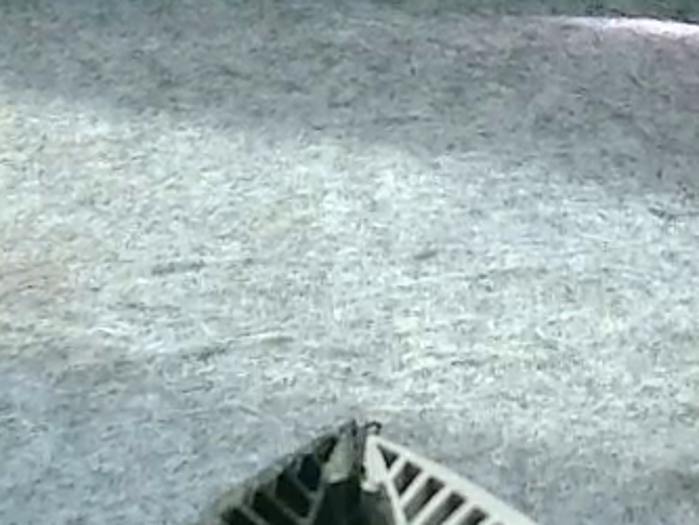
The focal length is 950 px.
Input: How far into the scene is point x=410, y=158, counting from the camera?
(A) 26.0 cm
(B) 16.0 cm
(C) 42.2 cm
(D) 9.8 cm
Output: A
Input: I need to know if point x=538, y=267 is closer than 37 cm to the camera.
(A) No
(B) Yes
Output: B
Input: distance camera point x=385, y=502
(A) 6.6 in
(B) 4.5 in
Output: B
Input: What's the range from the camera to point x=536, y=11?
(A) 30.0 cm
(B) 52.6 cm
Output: A
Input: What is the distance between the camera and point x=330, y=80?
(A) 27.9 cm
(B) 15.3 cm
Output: A
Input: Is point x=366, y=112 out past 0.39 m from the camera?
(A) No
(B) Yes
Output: A
